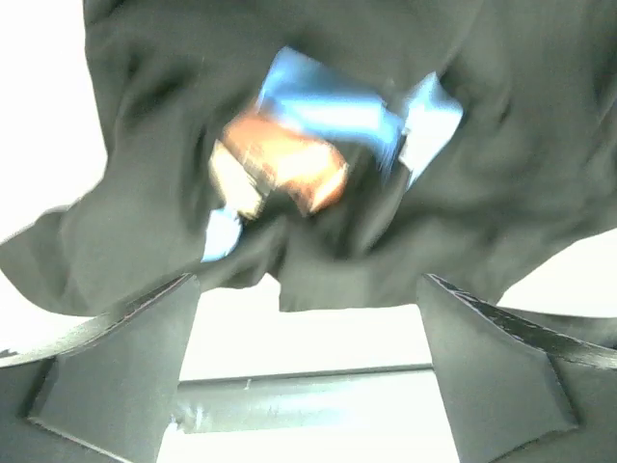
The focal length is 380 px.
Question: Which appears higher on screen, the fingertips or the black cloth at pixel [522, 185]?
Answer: The black cloth at pixel [522, 185] is higher in the camera image.

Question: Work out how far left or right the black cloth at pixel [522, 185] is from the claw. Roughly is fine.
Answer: Maybe 14 cm to the right.

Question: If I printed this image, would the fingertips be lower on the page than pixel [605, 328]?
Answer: No.

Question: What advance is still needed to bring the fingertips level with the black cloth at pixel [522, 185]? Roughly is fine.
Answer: About 10 cm along the axis.

